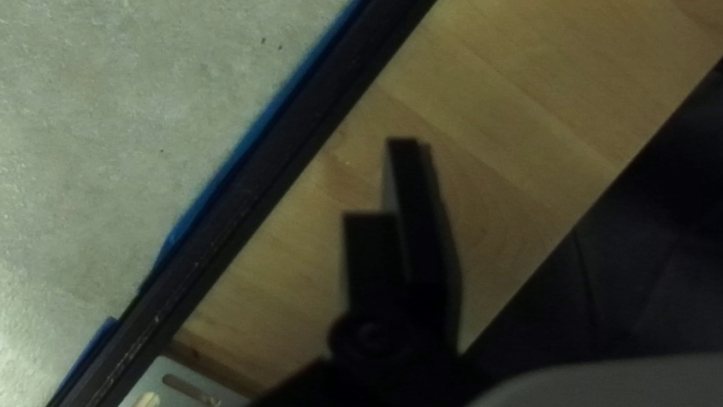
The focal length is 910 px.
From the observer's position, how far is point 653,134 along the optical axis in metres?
0.433

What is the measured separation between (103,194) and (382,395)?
0.968ft

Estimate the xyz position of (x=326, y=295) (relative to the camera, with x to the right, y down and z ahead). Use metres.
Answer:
(-0.017, 0.042, 0.425)

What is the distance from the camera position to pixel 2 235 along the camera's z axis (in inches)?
14.57

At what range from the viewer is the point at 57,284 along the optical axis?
385mm

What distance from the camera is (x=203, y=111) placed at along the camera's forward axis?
36.9 centimetres

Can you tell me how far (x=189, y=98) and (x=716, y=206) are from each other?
44.26 inches

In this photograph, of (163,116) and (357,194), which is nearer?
(163,116)

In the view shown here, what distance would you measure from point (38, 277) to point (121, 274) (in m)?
0.034

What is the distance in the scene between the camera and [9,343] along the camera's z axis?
1.286 ft

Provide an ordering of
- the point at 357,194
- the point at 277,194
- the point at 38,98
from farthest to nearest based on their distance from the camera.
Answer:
the point at 357,194, the point at 277,194, the point at 38,98

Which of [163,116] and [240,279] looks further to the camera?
[240,279]

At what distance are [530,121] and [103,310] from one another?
8.15 inches

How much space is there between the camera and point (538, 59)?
15.77 inches

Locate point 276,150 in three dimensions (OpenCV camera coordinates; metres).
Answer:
(-0.035, -0.022, 0.370)

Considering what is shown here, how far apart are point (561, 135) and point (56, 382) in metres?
0.253

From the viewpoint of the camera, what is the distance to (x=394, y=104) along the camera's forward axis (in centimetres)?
39.3

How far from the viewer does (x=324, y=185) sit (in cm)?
40.1

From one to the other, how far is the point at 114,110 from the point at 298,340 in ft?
0.466

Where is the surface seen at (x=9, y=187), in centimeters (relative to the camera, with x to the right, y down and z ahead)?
(-14.2, -0.7, 36.2)

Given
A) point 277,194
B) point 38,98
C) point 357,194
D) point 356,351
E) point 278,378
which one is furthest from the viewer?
point 278,378

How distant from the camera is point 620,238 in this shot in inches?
55.24

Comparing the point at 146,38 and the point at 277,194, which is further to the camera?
the point at 277,194
